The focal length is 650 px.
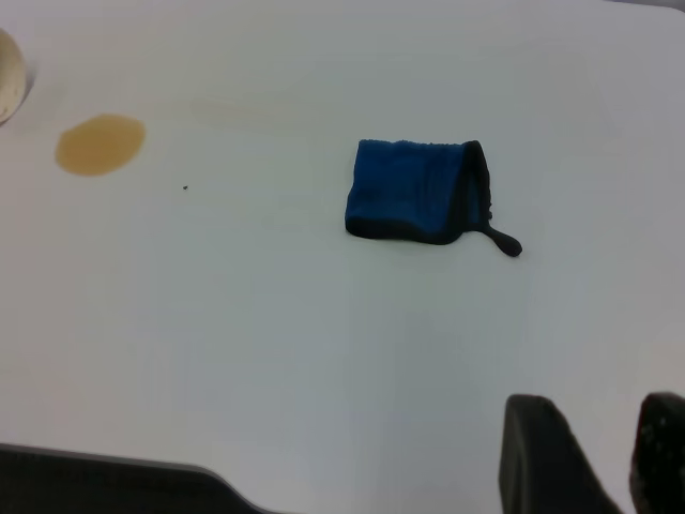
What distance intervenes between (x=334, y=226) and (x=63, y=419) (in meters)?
0.261

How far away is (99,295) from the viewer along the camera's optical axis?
529mm

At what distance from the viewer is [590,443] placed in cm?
45.9

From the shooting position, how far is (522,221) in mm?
571

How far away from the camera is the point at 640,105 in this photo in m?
0.651

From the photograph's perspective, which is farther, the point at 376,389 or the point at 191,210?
the point at 191,210

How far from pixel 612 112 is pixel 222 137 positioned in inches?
15.05

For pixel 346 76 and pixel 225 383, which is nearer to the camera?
pixel 225 383

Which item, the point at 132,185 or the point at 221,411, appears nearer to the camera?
the point at 221,411

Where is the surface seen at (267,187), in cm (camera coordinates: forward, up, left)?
(59.2, 6.8, 6.3)

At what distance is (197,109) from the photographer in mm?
643

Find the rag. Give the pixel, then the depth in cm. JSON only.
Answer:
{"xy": [416, 190], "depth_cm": 57.5}

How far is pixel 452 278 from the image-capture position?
1.764ft

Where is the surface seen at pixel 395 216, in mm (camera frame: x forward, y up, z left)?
(559, 39, -51)

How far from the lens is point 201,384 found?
487 millimetres

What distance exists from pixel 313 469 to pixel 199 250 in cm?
21.1

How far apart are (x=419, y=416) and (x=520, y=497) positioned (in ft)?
1.294

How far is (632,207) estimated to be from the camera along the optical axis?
0.580 metres
